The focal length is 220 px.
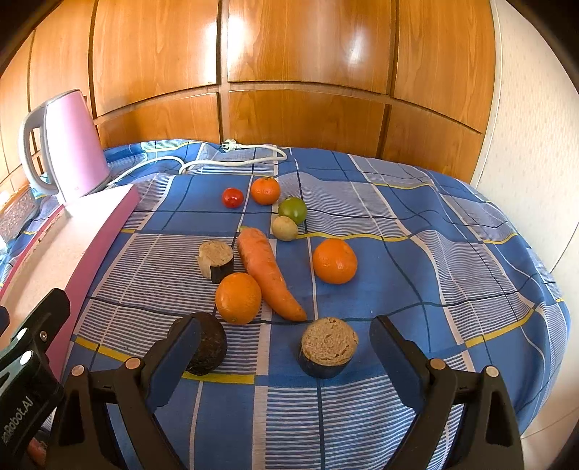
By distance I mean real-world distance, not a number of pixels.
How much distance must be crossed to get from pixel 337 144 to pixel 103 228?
499mm

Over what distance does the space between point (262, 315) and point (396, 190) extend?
32.8cm

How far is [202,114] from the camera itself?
41.6 cm

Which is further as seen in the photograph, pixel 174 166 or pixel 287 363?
pixel 174 166

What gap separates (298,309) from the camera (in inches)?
6.31

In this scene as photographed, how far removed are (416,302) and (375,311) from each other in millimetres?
37

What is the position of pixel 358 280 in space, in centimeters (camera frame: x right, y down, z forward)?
(6.7, 2.5, 19.5)

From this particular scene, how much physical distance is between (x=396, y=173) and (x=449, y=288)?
12.52 inches

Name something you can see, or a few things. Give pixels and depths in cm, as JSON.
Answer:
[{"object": "green fruit", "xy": [293, 209], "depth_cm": 24.4}, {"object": "carrot", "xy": [267, 271], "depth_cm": 17.4}, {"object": "pale yellow fruit", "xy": [284, 227], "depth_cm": 22.9}, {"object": "red tomato", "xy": [232, 197], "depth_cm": 27.3}]

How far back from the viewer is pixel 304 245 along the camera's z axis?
23.2 centimetres

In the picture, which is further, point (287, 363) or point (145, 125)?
point (145, 125)

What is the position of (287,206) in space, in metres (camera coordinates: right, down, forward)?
(0.003, -0.052, 0.247)

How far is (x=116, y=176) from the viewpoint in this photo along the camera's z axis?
37.1cm

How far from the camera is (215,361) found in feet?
0.390

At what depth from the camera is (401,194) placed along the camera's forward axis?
34.3cm

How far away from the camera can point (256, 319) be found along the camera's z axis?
0.161 m

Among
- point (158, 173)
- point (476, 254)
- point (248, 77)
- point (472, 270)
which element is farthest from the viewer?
point (248, 77)

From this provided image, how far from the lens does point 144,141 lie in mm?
434
